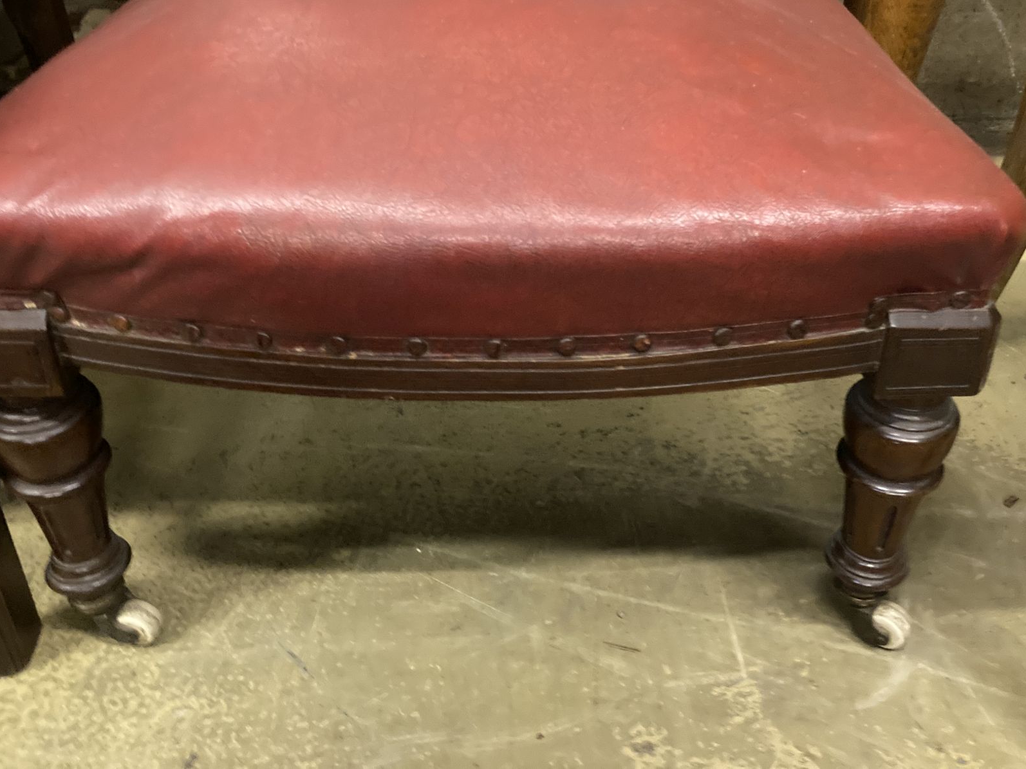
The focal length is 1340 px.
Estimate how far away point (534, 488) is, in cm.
102.0
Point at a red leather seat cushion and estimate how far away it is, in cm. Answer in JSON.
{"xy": [464, 138], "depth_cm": 66.3}
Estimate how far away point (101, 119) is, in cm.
68.2
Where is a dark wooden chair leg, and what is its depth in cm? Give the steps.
Location: (71, 500)
Opposite edges: (30, 399), (125, 639)
Apparent size = sqrt((125 - 30)^2 + (639 - 399)^2) = 258 px
True size ≈ 15.0 cm
Distance from the camera = focal length * true size / apparent size = 1340 * 15.0 / 258 = 77.9 cm
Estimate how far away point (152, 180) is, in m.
0.657
